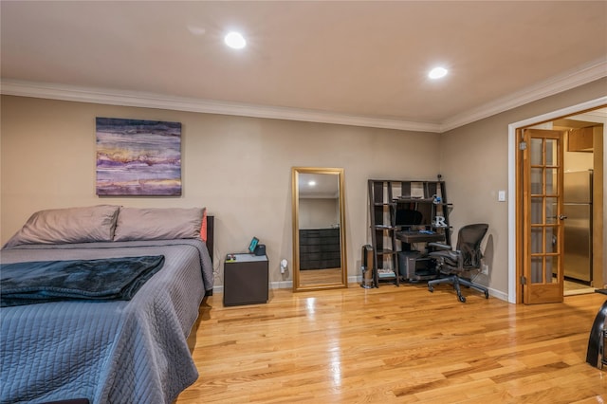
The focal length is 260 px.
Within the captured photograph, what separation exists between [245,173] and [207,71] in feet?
4.18

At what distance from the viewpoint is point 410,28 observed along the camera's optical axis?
1861 mm

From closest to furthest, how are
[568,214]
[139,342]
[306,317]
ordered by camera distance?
[139,342] → [306,317] → [568,214]

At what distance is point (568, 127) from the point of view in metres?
3.80

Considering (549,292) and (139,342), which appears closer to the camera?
(139,342)

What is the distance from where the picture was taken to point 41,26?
6.07 feet

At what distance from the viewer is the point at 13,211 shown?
8.98ft

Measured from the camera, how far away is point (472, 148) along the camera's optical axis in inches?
142

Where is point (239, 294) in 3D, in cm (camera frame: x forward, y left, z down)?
(290, 72, 104)

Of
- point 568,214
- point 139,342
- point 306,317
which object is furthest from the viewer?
point 568,214

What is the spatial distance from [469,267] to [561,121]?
100 inches

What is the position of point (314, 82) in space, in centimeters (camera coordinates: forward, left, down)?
(272, -12, -126)

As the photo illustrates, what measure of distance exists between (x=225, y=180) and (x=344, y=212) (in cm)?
170

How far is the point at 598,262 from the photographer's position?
11.6ft

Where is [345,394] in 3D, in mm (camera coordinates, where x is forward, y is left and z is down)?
(1575, -258, 1178)

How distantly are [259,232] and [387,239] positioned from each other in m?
1.91

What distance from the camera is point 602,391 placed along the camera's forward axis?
1.61m

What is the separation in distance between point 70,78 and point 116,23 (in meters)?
1.31

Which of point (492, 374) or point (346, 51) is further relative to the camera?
point (346, 51)

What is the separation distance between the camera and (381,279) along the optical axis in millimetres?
3703

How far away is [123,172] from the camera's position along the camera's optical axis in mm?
2969

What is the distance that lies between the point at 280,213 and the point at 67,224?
7.21ft

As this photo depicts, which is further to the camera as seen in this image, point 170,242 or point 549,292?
point 549,292
